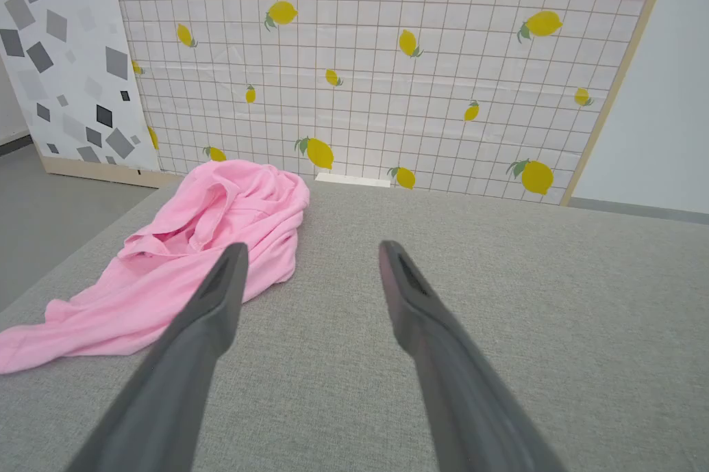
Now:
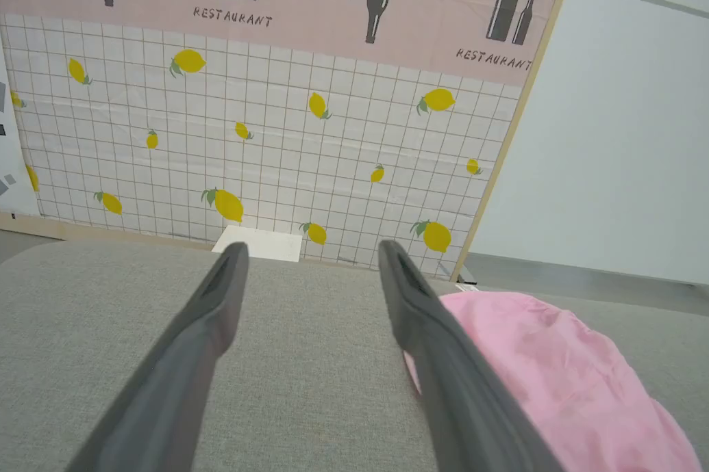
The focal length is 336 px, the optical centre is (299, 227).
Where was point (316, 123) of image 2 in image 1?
[406, 62]
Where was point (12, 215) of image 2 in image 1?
[138, 171]
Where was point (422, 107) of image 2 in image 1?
[523, 33]
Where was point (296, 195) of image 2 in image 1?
[385, 139]
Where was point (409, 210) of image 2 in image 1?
[506, 149]
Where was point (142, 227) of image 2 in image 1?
hidden
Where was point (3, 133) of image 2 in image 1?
[127, 98]
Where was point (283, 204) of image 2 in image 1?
[371, 150]
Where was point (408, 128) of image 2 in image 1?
[507, 58]
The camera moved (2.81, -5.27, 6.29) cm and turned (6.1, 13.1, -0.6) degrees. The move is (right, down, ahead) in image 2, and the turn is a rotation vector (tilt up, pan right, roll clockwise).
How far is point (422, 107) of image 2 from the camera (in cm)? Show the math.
In image 1: (523, 33)
Lens distortion: too large to triangulate
Estimated depth ≈ 77.8 cm
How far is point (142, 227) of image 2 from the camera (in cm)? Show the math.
In image 1: hidden, so can't triangulate
Estimated depth ≈ 97.3 cm
